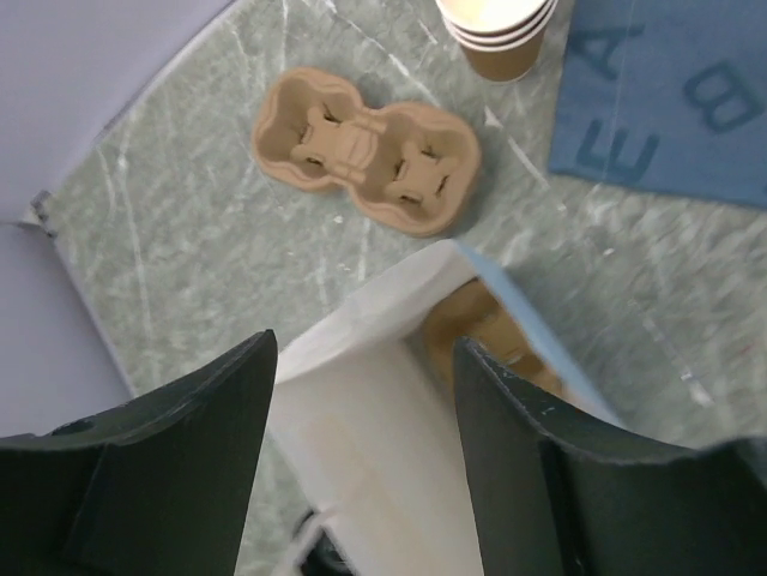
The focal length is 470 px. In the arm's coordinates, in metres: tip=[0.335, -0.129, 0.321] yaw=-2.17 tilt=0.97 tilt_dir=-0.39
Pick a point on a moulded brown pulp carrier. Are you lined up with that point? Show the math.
Moulded brown pulp carrier: pixel (405, 159)
Where the gripper would land if it went straight down: (469, 330)
Error right in the image ≈ -0.057 m
Error up in the image ≈ 0.160 m
Image right, in the arm's axes = (cos(yaw), sin(yaw)) = (cos(-2.17), sin(-2.17)) = (-0.564, -0.826)
Image up, in the arm's axes = (-sin(yaw), cos(yaw)) = (0.826, -0.564)
Move = error right × image right + error up × image up = -0.057 × (-0.564, -0.826) + 0.160 × (0.826, -0.564) = (0.164, -0.043) m
Goal = tip + move = (0.335, -0.129) + (0.164, -0.043) = (0.499, -0.172) m
Length of the move = √(0.164² + (-0.043)²) = 0.170 m
Lined up (within 0.02 m)? 0.170 ≥ 0.02, so no
